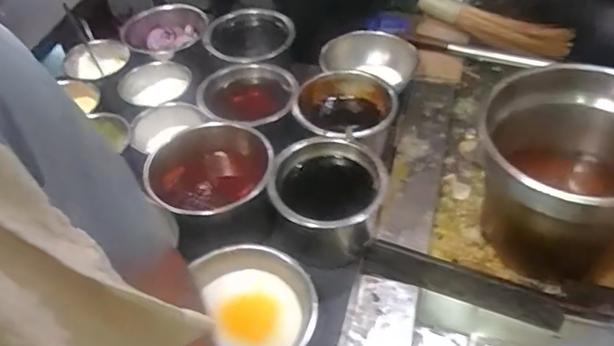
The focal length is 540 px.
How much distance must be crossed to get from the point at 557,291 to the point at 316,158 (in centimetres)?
37.0

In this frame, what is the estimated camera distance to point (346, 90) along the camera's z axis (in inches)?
35.36

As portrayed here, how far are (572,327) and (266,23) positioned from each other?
72.7 centimetres

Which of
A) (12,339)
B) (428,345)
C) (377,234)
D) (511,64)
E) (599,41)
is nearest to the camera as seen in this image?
(12,339)

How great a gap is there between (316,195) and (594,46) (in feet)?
2.81

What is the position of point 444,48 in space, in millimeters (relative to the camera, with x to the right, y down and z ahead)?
(272, -245, 1067)

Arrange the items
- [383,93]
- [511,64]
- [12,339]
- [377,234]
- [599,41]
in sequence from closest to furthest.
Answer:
[12,339] < [377,234] < [383,93] < [511,64] < [599,41]

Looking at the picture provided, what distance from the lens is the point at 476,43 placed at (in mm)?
1102

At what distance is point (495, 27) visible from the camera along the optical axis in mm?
1080

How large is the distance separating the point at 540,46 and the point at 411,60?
0.25 m

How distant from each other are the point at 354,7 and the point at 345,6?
2.0cm

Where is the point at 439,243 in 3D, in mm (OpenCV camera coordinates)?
(192, 102, 780)

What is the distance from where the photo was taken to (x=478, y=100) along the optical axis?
107.8cm

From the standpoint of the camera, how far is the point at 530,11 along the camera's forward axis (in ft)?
4.35

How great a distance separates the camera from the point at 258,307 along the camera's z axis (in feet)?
2.26

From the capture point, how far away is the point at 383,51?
103.6cm

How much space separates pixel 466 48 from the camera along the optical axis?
1060mm

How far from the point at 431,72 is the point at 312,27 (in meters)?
0.35

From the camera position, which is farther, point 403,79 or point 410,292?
point 403,79

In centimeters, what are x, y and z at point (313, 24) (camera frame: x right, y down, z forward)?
(1.5, -34.7, 125.7)

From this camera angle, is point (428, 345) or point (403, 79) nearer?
point (428, 345)

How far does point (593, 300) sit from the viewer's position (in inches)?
27.08

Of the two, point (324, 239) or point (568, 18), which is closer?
point (324, 239)
